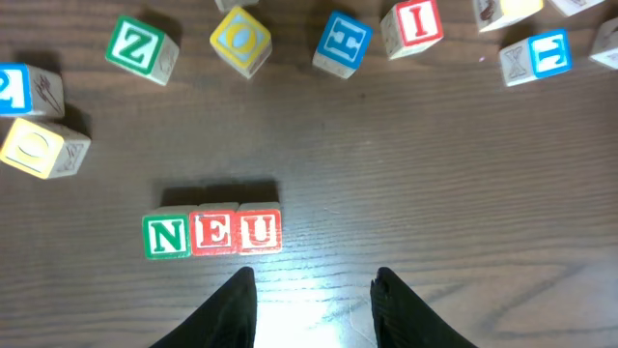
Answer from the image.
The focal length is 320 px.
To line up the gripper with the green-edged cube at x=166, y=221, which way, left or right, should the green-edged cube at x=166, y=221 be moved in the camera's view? right
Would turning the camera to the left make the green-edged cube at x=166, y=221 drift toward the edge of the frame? no
